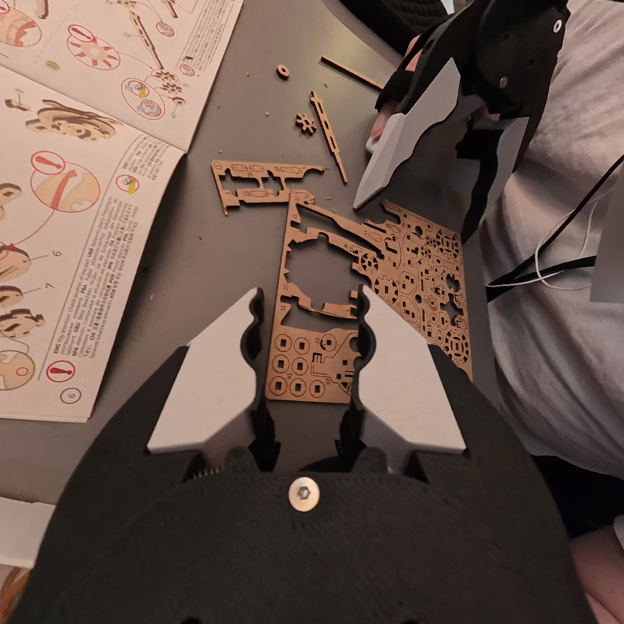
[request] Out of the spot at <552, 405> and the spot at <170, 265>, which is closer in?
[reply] the spot at <170, 265>
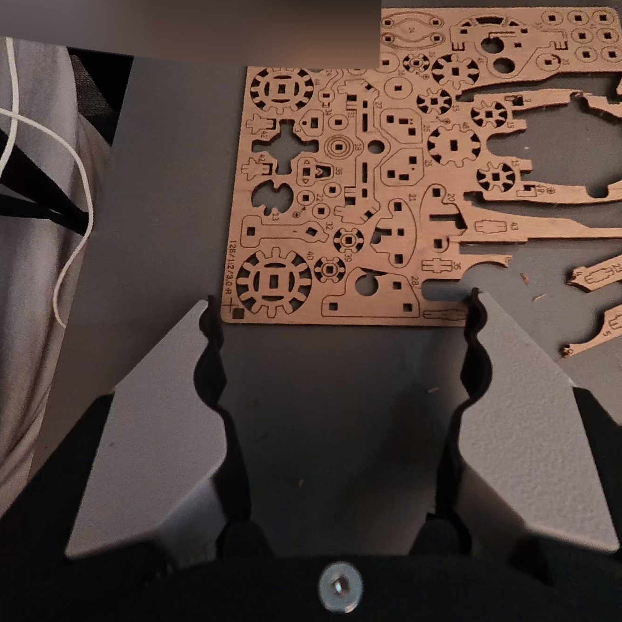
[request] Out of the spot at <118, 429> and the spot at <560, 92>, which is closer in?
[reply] the spot at <118, 429>
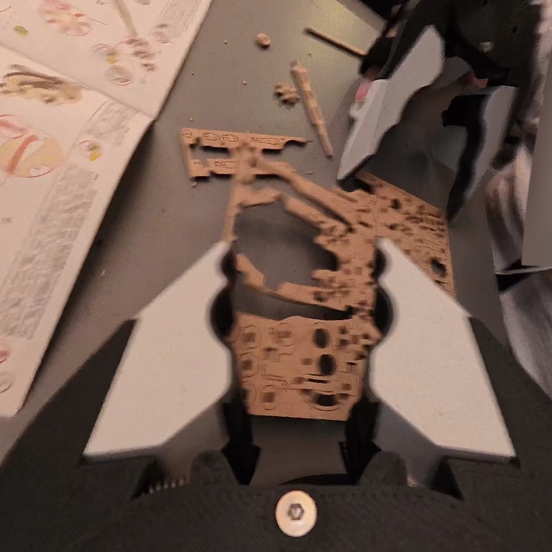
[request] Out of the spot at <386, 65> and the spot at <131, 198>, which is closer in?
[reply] the spot at <131, 198>
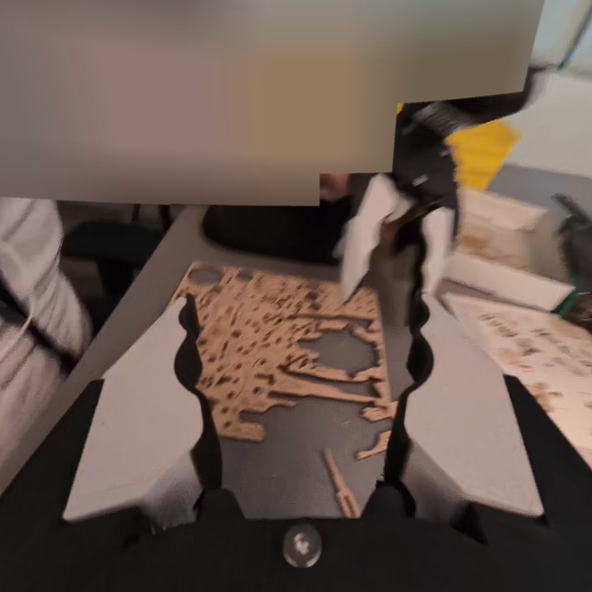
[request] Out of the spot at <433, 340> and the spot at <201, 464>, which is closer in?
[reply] the spot at <201, 464>
